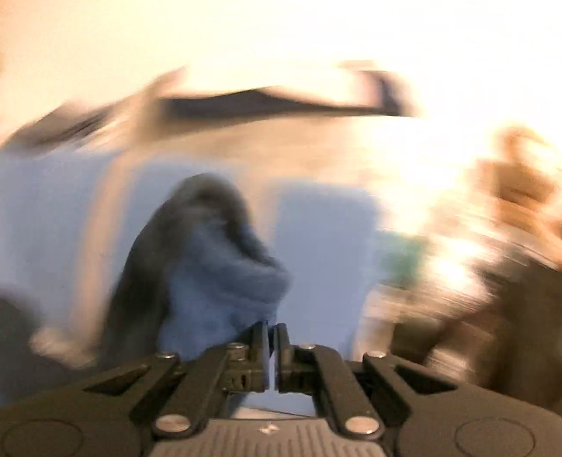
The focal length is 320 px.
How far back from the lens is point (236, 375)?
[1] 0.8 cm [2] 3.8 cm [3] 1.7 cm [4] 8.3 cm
[4]
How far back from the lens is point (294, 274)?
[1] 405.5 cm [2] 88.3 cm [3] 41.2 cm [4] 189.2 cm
[3]
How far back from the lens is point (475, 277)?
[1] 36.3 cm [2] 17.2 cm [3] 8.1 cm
[1]
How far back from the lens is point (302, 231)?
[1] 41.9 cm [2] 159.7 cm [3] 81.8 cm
[1]
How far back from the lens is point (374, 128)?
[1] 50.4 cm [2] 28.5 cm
[1]
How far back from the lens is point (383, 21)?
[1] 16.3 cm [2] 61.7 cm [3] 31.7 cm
[2]
